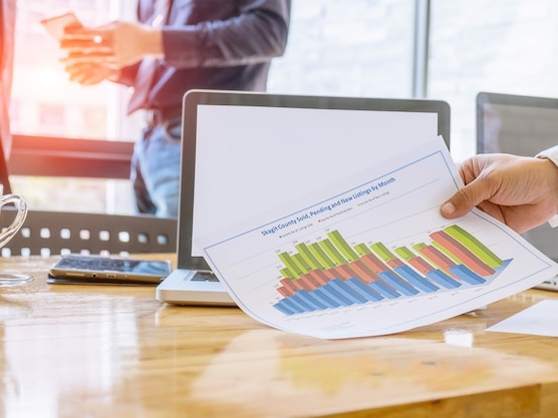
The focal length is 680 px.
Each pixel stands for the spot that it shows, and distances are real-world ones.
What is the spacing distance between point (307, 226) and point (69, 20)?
1678 mm

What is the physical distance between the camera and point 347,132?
97 cm

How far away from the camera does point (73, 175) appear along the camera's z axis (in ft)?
7.46

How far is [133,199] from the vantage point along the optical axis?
2347mm

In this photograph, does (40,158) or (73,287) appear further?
(40,158)

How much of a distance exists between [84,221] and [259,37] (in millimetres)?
1020

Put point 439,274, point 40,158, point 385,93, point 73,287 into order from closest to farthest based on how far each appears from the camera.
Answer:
point 439,274 < point 73,287 < point 40,158 < point 385,93

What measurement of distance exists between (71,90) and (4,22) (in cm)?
32

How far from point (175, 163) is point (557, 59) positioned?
71.7 inches

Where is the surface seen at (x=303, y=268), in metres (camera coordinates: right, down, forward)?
(0.03, 0.06, 0.71)

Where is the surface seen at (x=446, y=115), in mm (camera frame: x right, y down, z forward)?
(238, -133, 969)

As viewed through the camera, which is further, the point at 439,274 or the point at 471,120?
the point at 471,120

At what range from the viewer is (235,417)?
0.40 meters

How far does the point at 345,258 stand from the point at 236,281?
0.39 feet

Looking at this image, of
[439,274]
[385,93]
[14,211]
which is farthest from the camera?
[385,93]

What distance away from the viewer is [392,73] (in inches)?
114

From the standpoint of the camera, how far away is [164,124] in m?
2.20

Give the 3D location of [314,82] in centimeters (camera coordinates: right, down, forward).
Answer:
(14, -50, 272)

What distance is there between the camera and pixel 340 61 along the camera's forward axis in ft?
9.16

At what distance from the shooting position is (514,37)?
295 centimetres

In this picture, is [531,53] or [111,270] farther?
[531,53]

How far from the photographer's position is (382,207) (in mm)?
737

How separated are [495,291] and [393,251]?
0.11m
